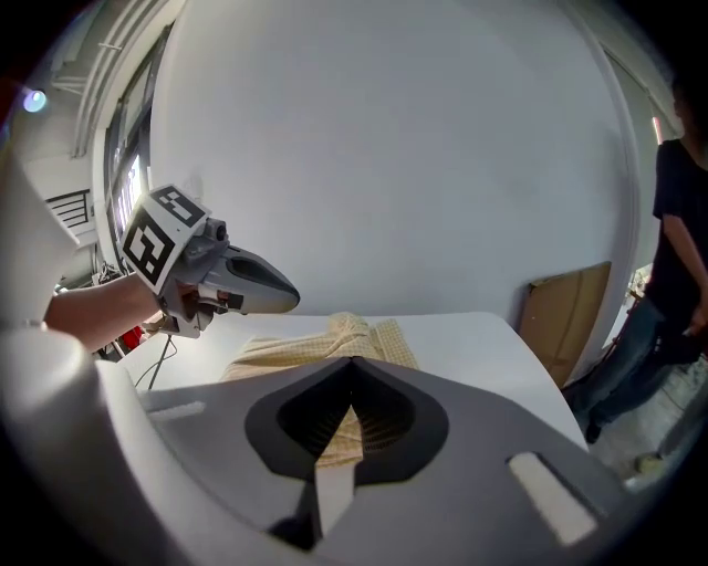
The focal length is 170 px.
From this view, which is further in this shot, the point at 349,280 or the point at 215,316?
the point at 215,316

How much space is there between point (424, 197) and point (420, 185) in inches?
1.19

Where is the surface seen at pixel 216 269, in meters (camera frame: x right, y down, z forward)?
(-0.140, -0.010, 0.142)

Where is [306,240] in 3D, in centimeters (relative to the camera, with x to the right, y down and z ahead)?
(-13.0, -10.7, 44.9)

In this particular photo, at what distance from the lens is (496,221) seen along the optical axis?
1.136ft

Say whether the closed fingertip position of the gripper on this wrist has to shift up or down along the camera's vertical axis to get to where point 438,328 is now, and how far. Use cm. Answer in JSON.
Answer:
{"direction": "down", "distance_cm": 3.8}

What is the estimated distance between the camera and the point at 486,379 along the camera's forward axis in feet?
0.516

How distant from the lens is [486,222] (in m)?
0.353

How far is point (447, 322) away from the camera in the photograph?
289 millimetres

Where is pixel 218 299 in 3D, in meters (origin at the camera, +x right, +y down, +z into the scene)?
(-0.132, 0.020, 0.137)

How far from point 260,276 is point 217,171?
0.549 m

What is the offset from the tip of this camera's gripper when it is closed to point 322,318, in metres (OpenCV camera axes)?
(-0.071, 0.048, 0.304)

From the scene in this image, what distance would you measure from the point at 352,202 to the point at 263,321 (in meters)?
0.412

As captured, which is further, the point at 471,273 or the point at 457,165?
the point at 471,273

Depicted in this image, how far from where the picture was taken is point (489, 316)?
0.869ft

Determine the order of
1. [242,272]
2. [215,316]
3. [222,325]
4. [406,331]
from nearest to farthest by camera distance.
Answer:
[242,272] → [406,331] → [222,325] → [215,316]

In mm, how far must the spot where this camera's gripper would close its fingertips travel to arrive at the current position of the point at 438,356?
186

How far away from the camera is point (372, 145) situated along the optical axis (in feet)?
1.103

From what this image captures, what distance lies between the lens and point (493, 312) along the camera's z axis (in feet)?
1.419

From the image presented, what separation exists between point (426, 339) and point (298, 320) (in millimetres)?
318

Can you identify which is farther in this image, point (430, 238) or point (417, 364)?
point (430, 238)

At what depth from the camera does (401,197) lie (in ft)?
1.220

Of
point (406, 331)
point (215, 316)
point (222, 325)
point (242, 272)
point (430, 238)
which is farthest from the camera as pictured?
point (215, 316)

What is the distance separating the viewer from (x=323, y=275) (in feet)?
1.569

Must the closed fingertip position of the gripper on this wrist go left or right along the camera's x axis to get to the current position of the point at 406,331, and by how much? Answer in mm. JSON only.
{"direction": "right", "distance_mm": 106}

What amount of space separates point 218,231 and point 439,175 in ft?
1.462

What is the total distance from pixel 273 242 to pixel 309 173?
0.738ft
